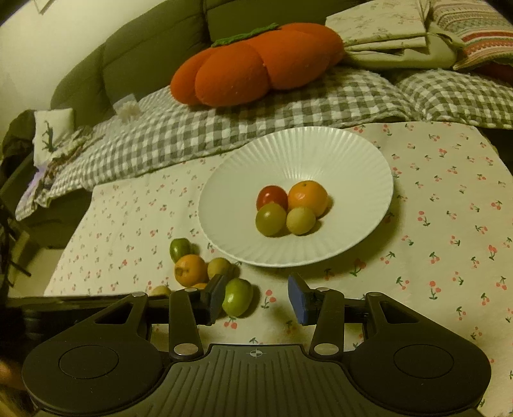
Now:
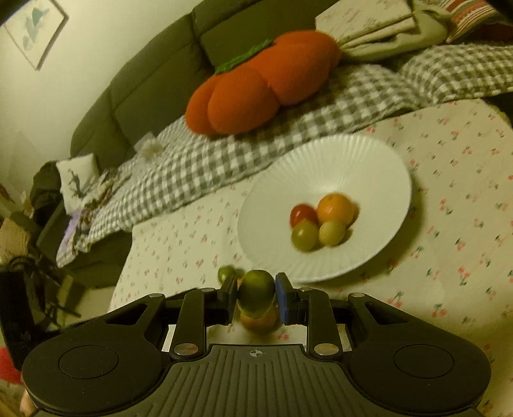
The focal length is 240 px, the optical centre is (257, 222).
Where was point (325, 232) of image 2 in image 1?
[293, 218]
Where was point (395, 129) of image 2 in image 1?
[383, 134]
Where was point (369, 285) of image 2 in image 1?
[332, 282]
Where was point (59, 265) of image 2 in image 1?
[18, 219]
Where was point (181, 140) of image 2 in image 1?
[162, 107]
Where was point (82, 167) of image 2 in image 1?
[58, 121]
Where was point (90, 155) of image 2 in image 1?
[69, 109]
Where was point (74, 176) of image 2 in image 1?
[49, 129]
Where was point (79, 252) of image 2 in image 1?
[38, 206]
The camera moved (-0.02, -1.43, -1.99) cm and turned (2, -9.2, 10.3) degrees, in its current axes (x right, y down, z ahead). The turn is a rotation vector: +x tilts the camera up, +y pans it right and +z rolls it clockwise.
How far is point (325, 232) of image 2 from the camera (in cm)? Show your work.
In image 1: (293, 218)
Lens distortion: small
With the camera's turn undone = (293, 218) rotated by (-2, 9.2, -10.3) degrees = (333, 216)
Shift in y = 216 − 232 = -16 px
Pixels from centre = 216 − 222 = -6 px
Depth = (focal length × move down − pixels from centre × move ahead) ÷ shift = (240 × (-1.43) − (-6) × (-1.99)) ÷ (-16) = (-343.2 − 11.94) ÷ (-16) = -355.14 ÷ (-16) = 22.2 cm
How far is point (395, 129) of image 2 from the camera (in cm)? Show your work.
In image 1: (383, 134)
Lens distortion: too large to triangulate
Depth by eye ≈ 27.7 cm
